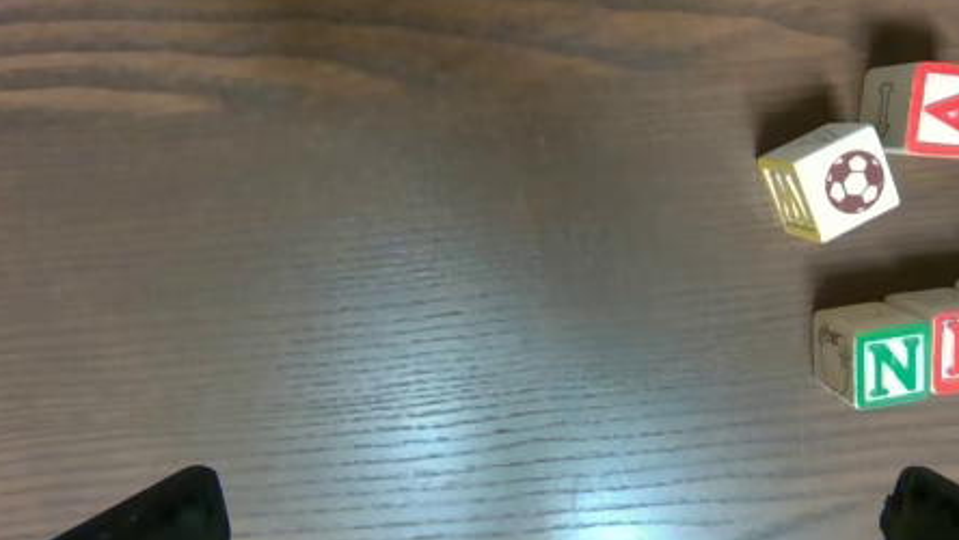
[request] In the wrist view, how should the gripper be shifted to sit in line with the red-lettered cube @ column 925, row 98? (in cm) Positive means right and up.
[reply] (+12.5, +1.9)
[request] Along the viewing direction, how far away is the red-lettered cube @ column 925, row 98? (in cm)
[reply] 23.0
